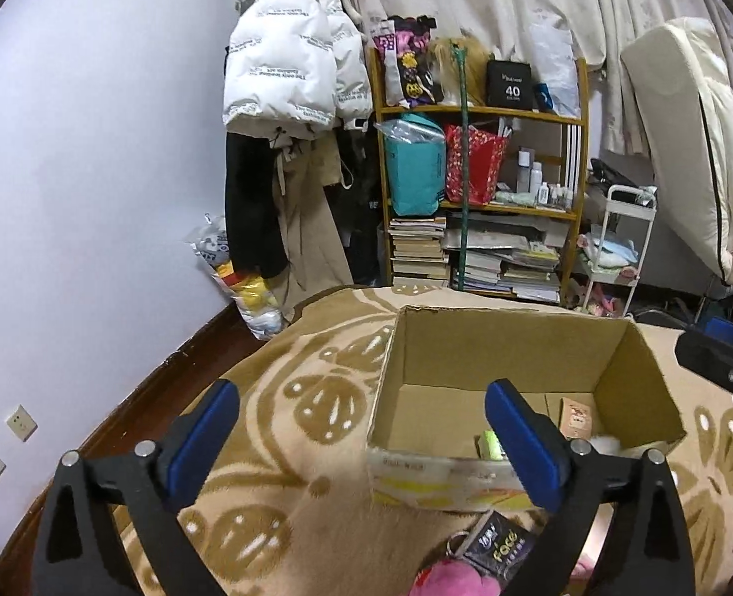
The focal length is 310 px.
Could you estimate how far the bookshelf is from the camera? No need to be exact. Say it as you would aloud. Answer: nine hundred twenty-eight millimetres
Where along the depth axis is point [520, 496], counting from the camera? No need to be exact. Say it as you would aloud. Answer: one hundred seventy-two millimetres
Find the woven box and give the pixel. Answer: no woven box in view
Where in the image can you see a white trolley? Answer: [617, 248]
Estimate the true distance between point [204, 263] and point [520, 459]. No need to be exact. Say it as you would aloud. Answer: one thousand one hundred sixty-three millimetres
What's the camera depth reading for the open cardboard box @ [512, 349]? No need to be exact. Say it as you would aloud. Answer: two hundred seventy-three millimetres
